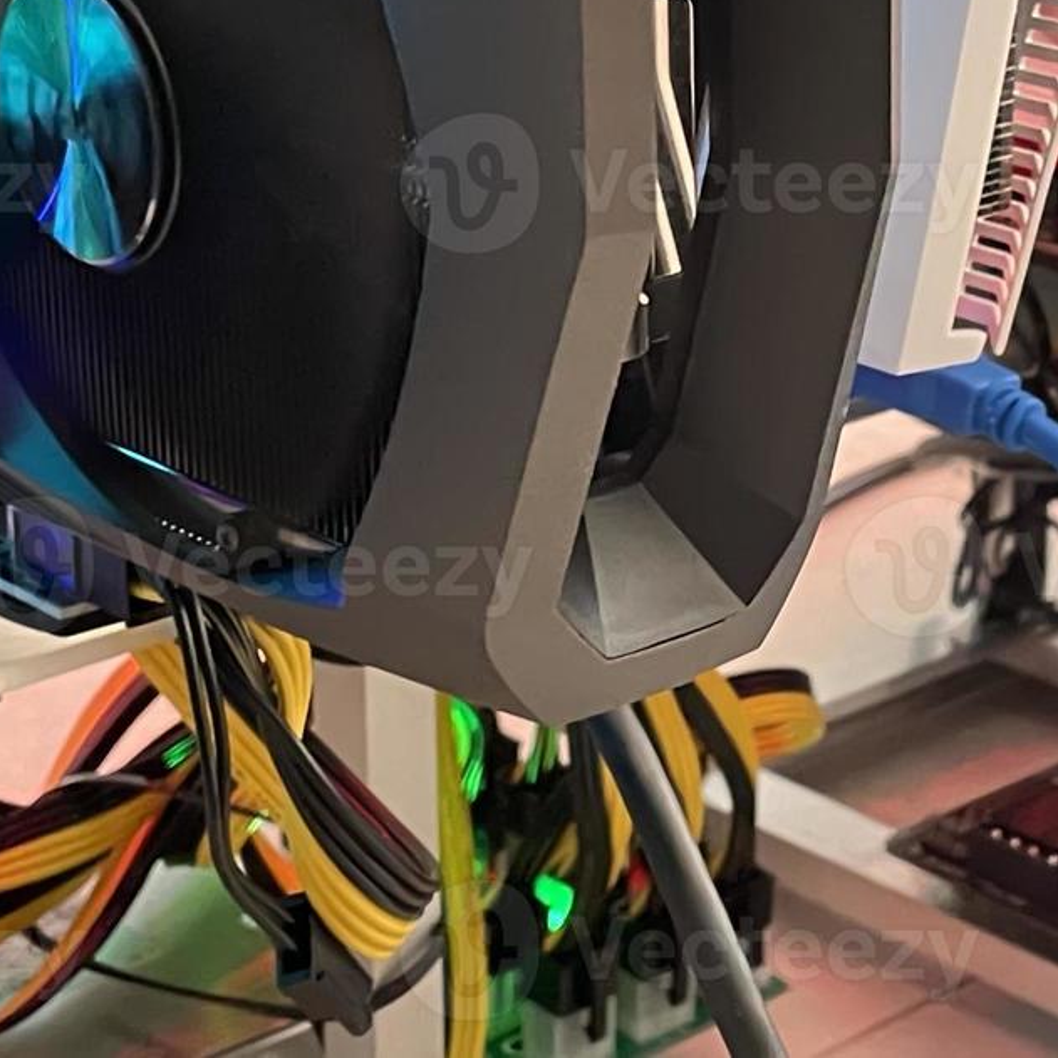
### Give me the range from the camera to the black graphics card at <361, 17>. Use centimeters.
36.9 cm

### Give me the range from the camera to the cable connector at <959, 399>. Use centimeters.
57.9 cm

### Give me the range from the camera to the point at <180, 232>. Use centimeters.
39.6 cm

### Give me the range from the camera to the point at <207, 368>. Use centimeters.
39.9 cm

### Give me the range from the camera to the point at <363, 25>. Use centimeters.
37.0 cm

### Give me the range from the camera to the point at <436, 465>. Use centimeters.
37.1 cm

